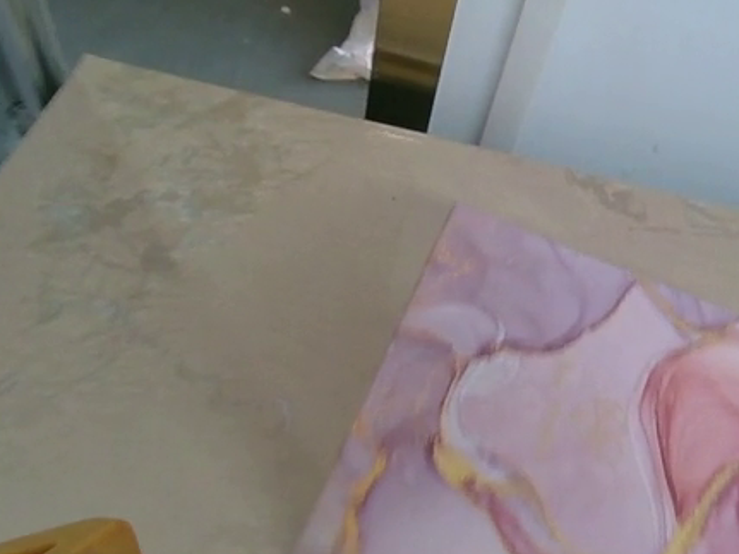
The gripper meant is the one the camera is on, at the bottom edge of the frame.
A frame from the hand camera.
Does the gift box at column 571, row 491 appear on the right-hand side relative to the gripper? Yep.
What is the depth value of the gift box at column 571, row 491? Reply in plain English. About 219 mm from the camera.
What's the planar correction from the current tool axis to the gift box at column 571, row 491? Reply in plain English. Move the gripper 35 mm to the right and 81 mm down.
